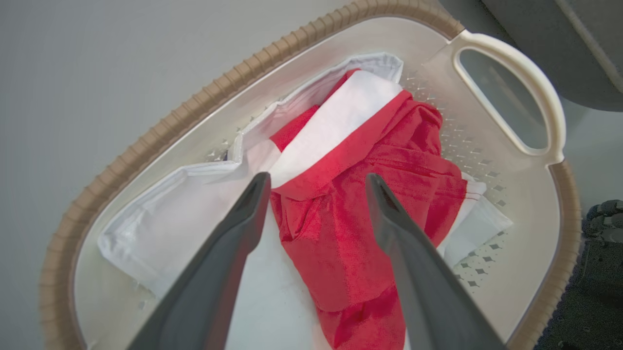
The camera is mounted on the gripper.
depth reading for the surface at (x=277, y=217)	20.7 cm
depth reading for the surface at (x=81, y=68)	25.9 cm
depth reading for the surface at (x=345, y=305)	18.3 cm
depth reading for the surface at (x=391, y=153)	19.5 cm
